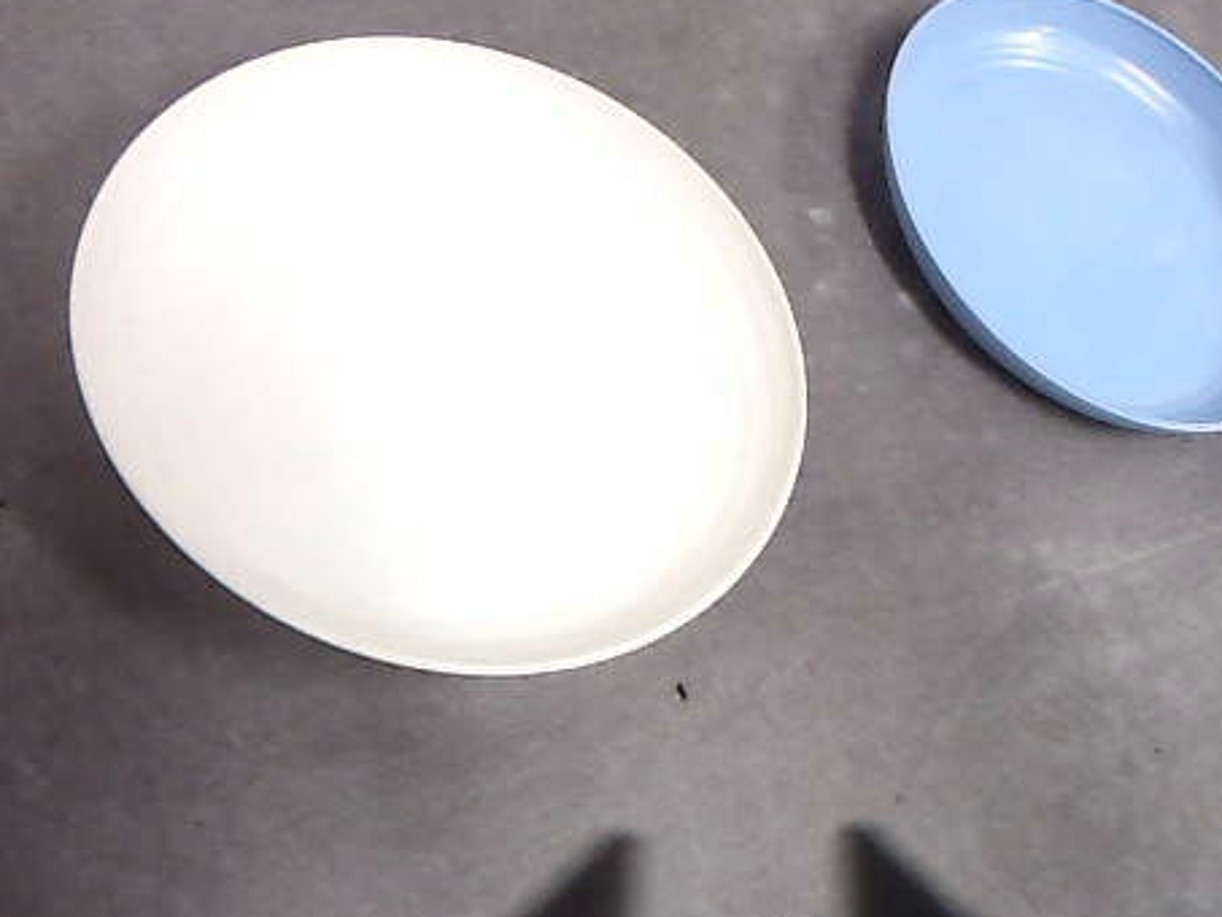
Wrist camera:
### Suppose someone pokes the blue plate at (1107, 206) so it slides left in the picture; does it go toward the centre or away from the centre of the frame?
Options: away from the centre | toward the centre
toward the centre

### Starting from the middle of the photo, should the arm slide right or left to avoid the blue plate at (1107, 206)?
Options: left | right
left

